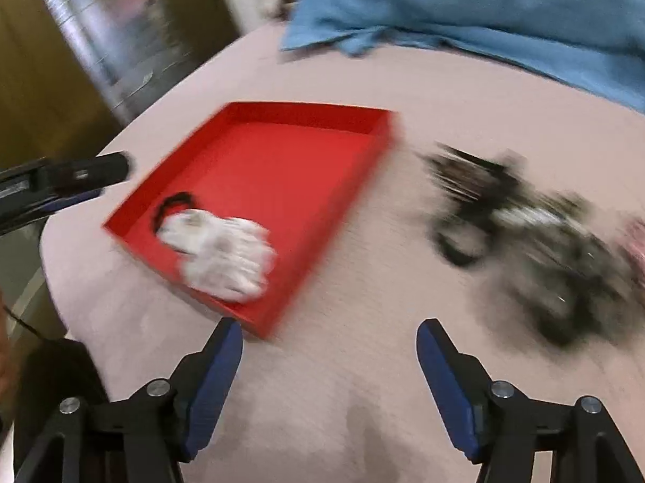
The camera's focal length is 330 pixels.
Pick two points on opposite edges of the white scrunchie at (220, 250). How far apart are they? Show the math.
Real size: about 5.4 cm
Opposite edges: (203, 293), (222, 218)
Size in pixels = sqrt((222 - 203)^2 + (293 - 218)^2) = 77 px
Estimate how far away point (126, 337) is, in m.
0.246
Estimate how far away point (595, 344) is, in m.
0.151
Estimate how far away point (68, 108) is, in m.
0.702
